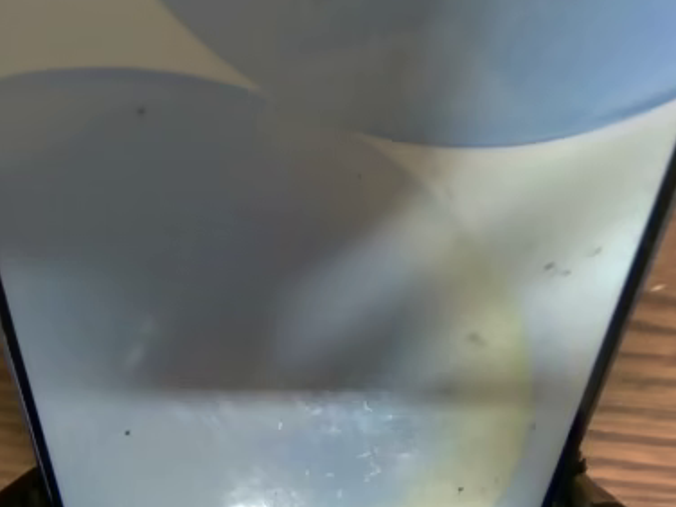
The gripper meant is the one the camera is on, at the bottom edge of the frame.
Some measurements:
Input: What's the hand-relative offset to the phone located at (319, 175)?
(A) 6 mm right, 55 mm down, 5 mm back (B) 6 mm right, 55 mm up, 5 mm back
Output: B
